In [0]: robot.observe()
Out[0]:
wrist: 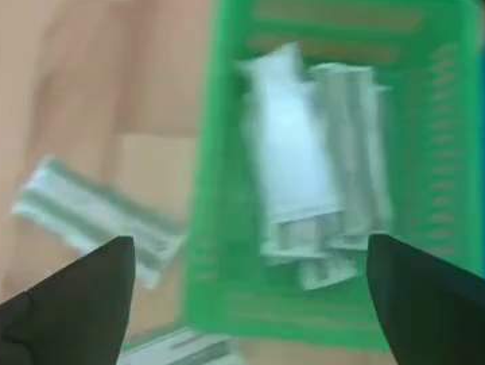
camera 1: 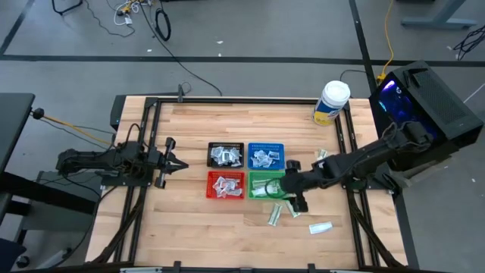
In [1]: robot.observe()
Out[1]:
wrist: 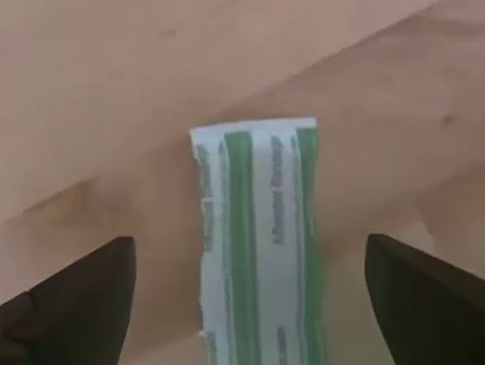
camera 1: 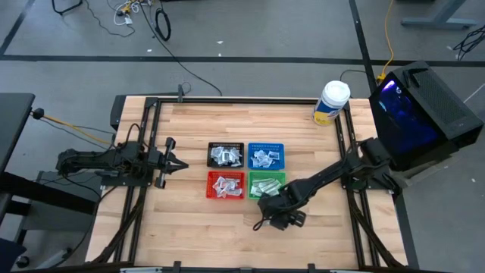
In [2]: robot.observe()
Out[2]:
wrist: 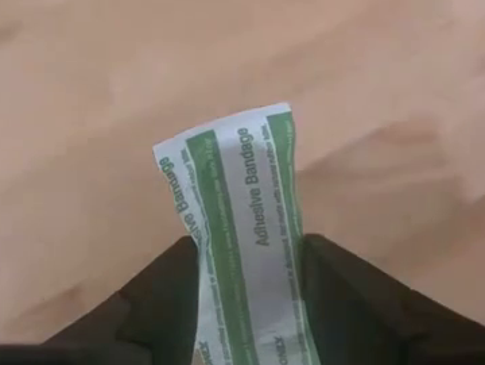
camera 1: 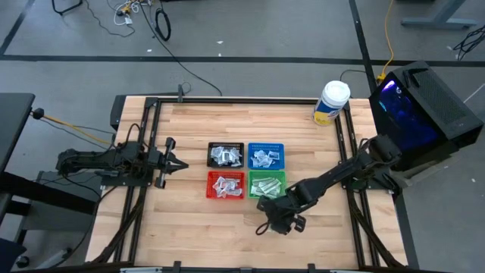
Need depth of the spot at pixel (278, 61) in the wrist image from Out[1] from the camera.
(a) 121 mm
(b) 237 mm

a

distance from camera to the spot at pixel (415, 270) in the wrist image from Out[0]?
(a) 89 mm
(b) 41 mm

a

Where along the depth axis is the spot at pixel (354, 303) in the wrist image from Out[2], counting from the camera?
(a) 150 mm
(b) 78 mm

b

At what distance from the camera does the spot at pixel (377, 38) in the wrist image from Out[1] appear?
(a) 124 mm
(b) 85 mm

a

